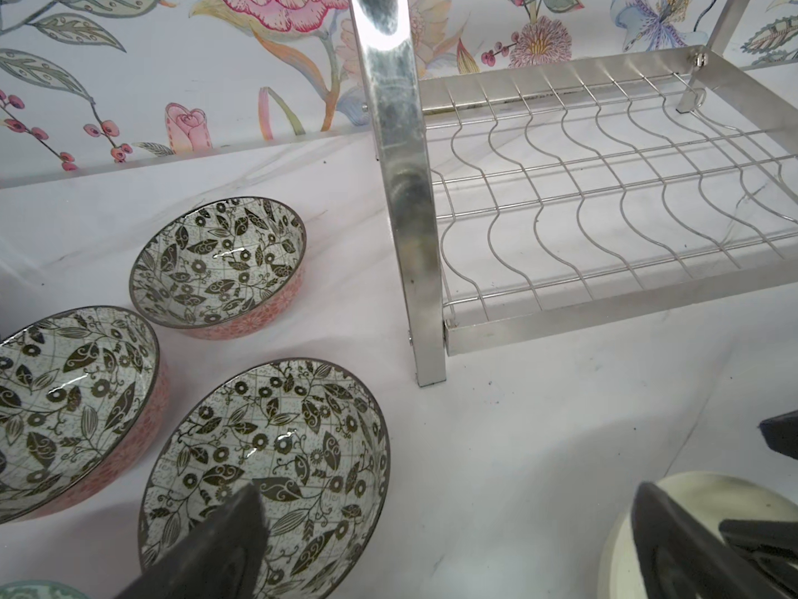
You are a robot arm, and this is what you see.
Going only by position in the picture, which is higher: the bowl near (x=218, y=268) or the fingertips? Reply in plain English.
In the picture, the bowl near (x=218, y=268) appears higher than the fingertips.

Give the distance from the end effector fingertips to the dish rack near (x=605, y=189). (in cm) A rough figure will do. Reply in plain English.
The gap from the gripper tips to the dish rack near (x=605, y=189) is around 35 centimetres.

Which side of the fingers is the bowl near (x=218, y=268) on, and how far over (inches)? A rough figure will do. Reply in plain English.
The horizontal offset in the image from the tool tip to the bowl near (x=218, y=268) is 7 inches left.

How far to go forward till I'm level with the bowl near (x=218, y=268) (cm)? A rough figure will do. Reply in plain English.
The axial distance from the jaws to the bowl near (x=218, y=268) is 23 centimetres.

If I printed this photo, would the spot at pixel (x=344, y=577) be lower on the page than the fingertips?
Yes.

